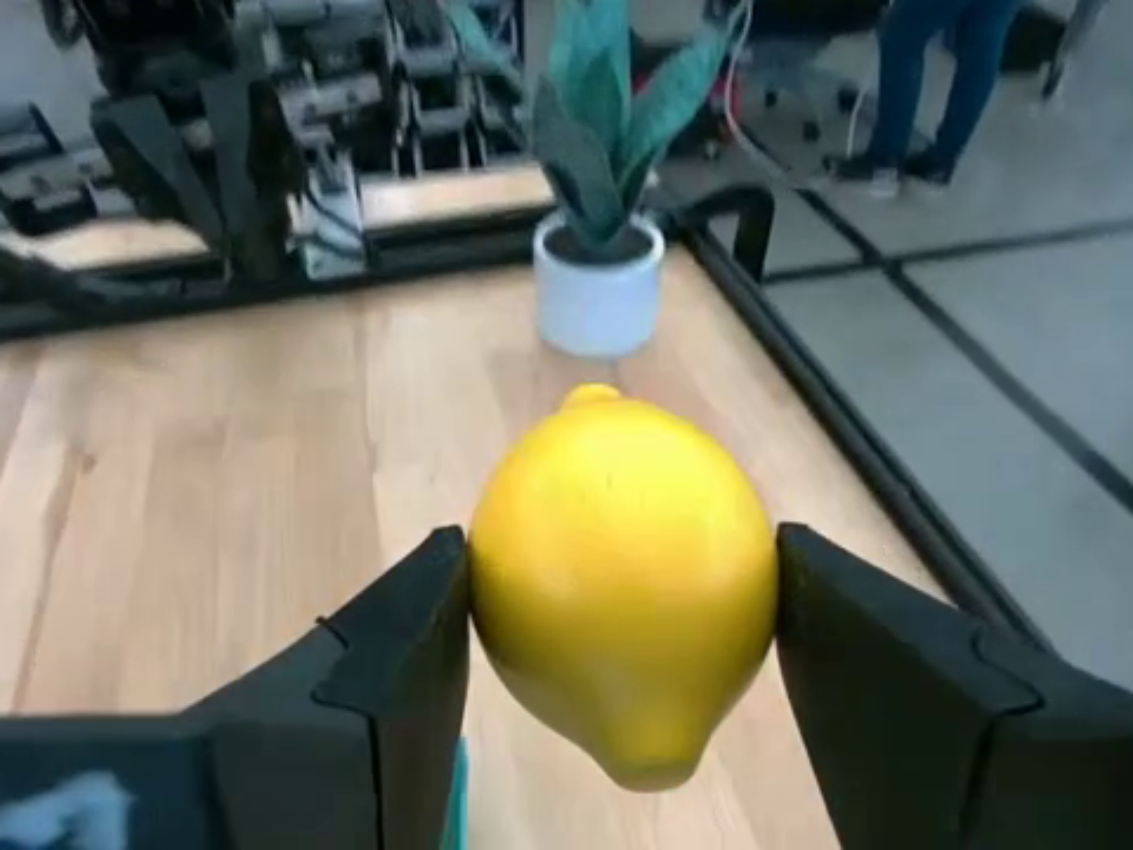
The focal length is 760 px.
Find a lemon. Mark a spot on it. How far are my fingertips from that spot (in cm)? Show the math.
Where the fingertips would meet: pixel (622, 558), depth ~ 10.9 cm
Lemon: pixel (619, 607), depth ~ 8.9 cm
Ahead = object depth - fingertip depth = 8.9 - 10.9 = -2.0 cm
Right of the fingertips ~ -0.2 cm
Down from the fingertips ~ 0.2 cm
Distance = sqrt(ahead**2 + right**2 + down**2) = sqrt((-2.0)**2 + (-0.2)**2 + 0.2**2) = 2.0 cm
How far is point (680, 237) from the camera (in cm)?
68.4
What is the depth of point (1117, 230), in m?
2.419
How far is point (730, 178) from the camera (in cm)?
264.1
